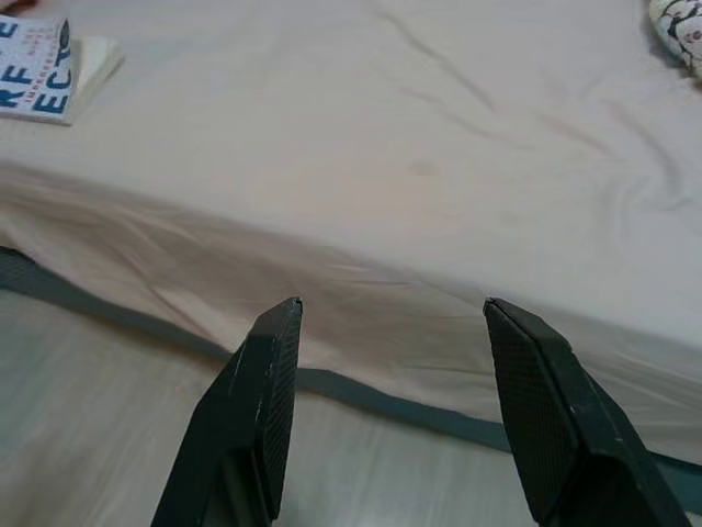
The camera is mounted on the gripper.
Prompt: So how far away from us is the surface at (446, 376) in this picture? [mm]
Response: Depth: 508 mm.

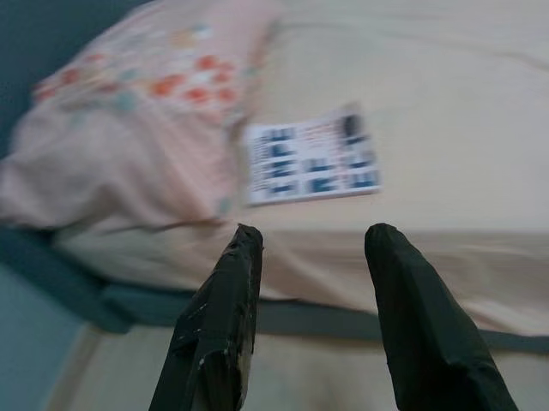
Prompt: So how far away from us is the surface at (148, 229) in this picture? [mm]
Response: Depth: 524 mm.

